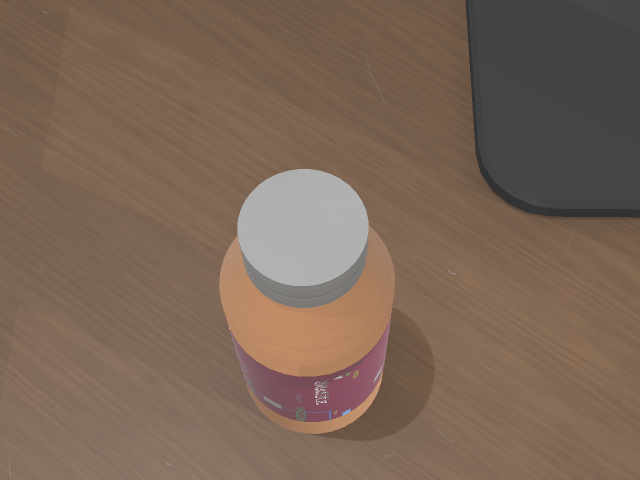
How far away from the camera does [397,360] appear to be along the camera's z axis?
0.979 feet

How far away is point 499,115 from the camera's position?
328mm

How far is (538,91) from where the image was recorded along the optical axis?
332 millimetres

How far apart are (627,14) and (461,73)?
0.067 m

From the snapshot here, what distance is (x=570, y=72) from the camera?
0.335 meters

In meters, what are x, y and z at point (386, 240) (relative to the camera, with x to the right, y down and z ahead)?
(0.023, 0.000, 0.318)

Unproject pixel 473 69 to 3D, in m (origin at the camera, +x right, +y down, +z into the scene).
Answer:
(0.057, -0.064, 0.339)

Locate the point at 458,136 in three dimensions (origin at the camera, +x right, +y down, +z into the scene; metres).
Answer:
(0.051, -0.038, 0.336)

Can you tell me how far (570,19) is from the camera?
34.6 cm

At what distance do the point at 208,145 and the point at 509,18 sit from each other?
125 millimetres

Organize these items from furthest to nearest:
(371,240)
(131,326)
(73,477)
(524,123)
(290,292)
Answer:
1. (524,123)
2. (131,326)
3. (73,477)
4. (371,240)
5. (290,292)

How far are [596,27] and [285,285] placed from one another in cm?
20.4

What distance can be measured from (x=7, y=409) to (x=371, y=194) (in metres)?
0.143

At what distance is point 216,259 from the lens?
31.6cm

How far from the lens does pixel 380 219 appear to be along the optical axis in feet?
1.054

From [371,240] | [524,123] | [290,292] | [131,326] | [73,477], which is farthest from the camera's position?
[524,123]

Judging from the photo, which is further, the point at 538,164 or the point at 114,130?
the point at 114,130

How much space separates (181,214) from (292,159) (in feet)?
0.149

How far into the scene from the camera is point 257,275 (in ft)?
0.672

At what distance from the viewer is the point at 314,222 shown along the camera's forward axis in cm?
20.7

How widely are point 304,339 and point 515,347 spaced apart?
0.348ft

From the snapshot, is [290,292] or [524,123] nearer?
[290,292]
